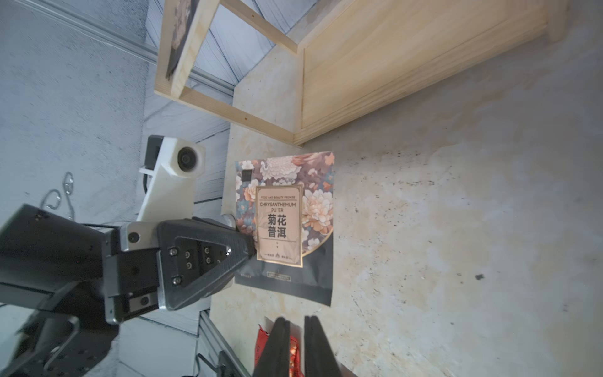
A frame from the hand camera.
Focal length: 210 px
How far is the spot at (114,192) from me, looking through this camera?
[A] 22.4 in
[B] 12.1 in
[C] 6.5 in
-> [A] 22.4 in
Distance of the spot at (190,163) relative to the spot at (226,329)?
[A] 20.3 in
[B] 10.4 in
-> [A] 20.3 in
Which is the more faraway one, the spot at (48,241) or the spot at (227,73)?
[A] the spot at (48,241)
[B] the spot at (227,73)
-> [B] the spot at (227,73)
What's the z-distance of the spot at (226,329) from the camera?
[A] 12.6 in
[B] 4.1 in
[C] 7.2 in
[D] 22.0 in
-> [D] 22.0 in
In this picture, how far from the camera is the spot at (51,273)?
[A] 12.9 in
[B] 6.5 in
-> [B] 6.5 in
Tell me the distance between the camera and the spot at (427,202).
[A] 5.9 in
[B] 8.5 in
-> [B] 8.5 in
